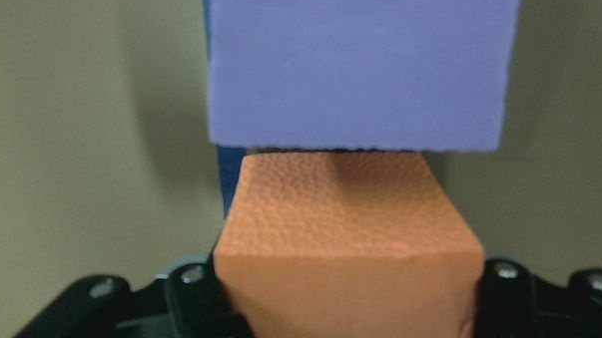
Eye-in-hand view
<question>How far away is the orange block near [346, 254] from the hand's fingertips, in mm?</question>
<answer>Around 63 mm.</answer>
